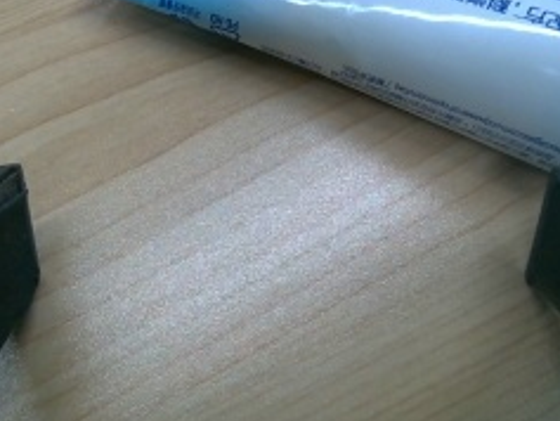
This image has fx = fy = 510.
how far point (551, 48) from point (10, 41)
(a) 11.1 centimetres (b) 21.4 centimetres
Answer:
a
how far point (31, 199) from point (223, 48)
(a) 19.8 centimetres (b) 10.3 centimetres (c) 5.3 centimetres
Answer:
c
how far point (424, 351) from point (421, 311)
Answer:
0.7 centimetres.
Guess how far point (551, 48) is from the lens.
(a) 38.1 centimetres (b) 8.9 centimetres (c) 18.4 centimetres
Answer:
b
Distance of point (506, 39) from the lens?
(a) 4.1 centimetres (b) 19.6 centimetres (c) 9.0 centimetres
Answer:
c
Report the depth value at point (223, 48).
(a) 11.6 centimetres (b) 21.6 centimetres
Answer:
a
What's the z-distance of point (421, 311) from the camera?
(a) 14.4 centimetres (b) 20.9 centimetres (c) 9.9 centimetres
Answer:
c
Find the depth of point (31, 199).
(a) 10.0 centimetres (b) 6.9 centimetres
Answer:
a
